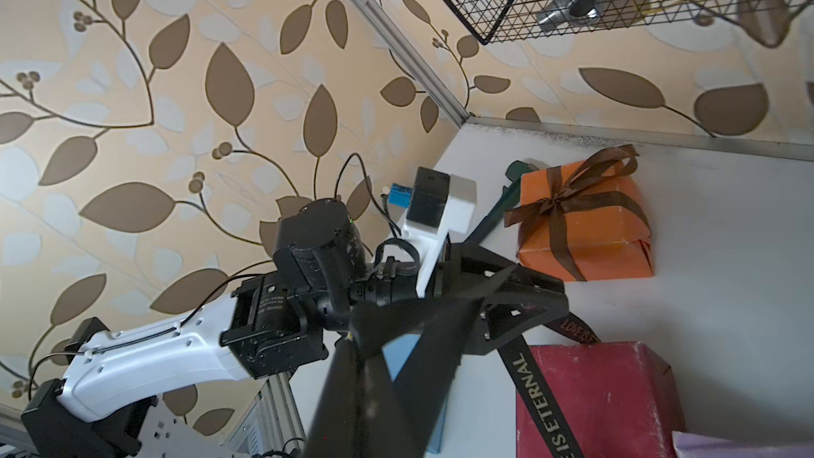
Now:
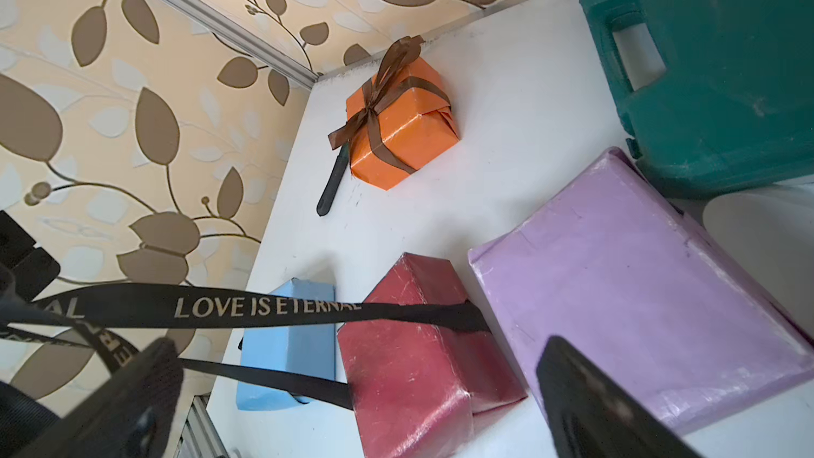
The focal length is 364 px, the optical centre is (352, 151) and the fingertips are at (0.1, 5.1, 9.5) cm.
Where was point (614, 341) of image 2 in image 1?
out of view
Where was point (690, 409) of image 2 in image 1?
out of view
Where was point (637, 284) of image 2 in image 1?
out of view
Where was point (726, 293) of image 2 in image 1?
out of view
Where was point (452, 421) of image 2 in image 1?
out of view
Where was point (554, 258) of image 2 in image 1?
out of view
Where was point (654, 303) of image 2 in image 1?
out of view
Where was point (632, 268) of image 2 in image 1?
out of view
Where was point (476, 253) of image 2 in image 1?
[690, 441]
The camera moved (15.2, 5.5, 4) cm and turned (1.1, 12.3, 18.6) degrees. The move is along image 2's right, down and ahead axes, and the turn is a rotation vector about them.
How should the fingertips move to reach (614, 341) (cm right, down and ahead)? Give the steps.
Same point in image 1: out of view, so can't triangulate
Depth ≈ 21.5 cm
Right of the camera ≈ 15.4 cm
Down from the camera ≈ 10.5 cm
Offset = (right, down, depth) - fingertips = (15.4, 10.5, 21.5) - (0.1, 5.1, 9.5) = (15.3, 5.4, 12.0) cm
Would closing now pinch that exact spot? no
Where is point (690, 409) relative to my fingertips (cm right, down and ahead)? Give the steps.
Same point in image 1: out of view, so can't triangulate
Depth ≈ 18.2 cm
Right of the camera ≈ 16.9 cm
Down from the camera ≈ 12.1 cm
Offset = (right, down, depth) - fingertips = (16.9, 12.1, 18.2) - (0.1, 5.1, 9.5) = (16.8, 7.0, 8.7) cm
Would closing now pinch that exact spot? no
